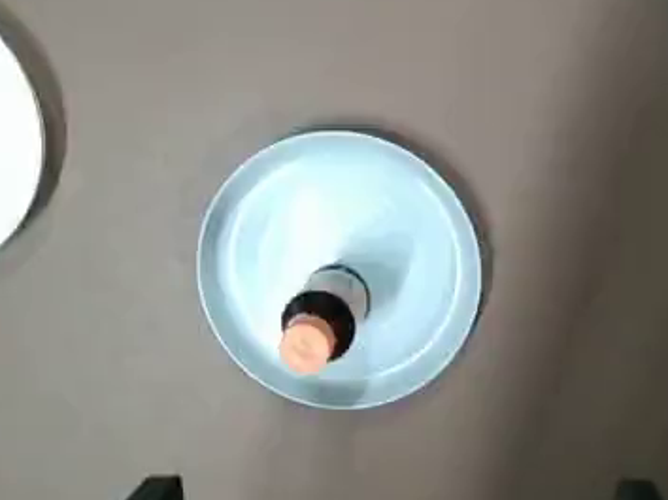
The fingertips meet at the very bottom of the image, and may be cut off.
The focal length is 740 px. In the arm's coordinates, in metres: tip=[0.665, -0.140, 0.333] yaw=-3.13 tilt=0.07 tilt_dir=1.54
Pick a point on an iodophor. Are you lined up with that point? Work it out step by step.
Iodophor: pixel (319, 321)
Where the gripper would land: (440, 234)
Error right in the image ≈ -0.064 m
Error up in the image ≈ -0.033 m
Image right, in the arm's axes = (cos(yaw), sin(yaw)) = (cos(-3.13), sin(-3.13)) = (-1.000, -0.012)
Image up, in the arm's axes = (-sin(yaw), cos(yaw)) = (0.012, -1.000)
Move = error right × image right + error up × image up = -0.064 × (-1.000, -0.012) + (-0.033) × (0.012, -1.000) = (0.064, 0.034) m
Goal = tip + move = (0.665, -0.140) + (0.064, 0.034) = (0.729, -0.106) m
Distance to move = √(0.064² + 0.034²) = 0.072 m
Lined up (within 0.02 m)? 0.072 ≥ 0.02, so no
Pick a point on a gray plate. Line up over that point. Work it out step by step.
Gray plate: pixel (280, 216)
Where the gripper would land: (440, 234)
Error right in the image ≈ -0.104 m
Error up in the image ≈ 0.013 m
Image right, in the arm's axes = (cos(yaw), sin(yaw)) = (cos(-3.13), sin(-3.13)) = (-1.000, -0.012)
Image up, in the arm's axes = (-sin(yaw), cos(yaw)) = (0.012, -1.000)
Move = error right × image right + error up × image up = -0.104 × (-1.000, -0.012) + 0.013 × (0.012, -1.000) = (0.104, -0.012) m
Goal = tip + move = (0.665, -0.140) + (0.104, -0.012) = (0.769, -0.152) m
Distance to move = √(0.104² + (-0.012)²) = 0.105 m
Lined up to begin with (within 0.02 m)? 0.105 ≥ 0.02, so no
